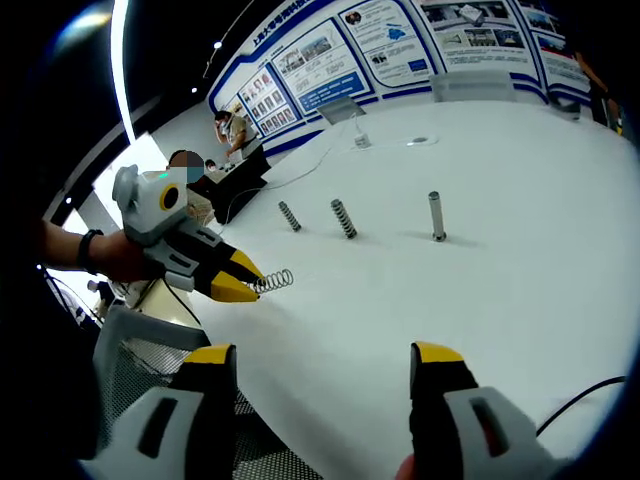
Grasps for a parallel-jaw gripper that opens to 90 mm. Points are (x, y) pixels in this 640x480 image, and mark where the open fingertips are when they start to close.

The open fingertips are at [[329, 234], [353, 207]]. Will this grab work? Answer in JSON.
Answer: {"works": true}

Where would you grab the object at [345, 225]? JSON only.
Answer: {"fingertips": [[337, 229], [350, 212]]}

